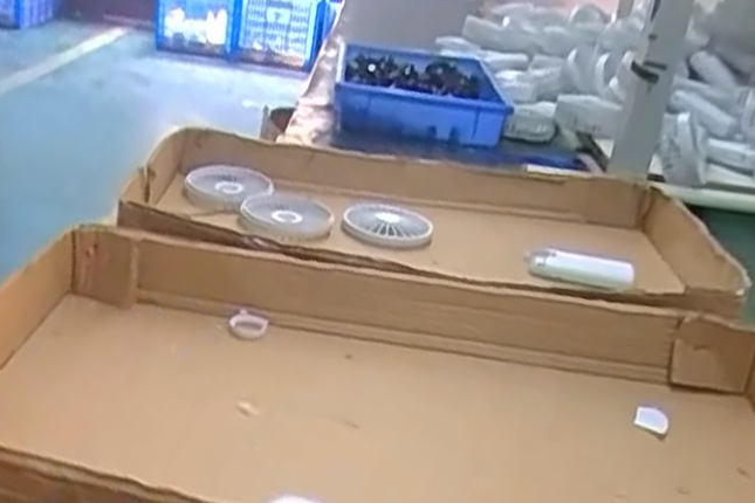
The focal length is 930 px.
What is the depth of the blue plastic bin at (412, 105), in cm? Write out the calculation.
Endpoints: (335, 82), (512, 107)
Actual size ≈ 25.9 cm
Size in the image = √((512 - 335)² + (107 - 82)²) = 179 px
Distance from the camera = focal length · actual size / size in the image = 930 · 25.9 / 179 = 134.6 cm
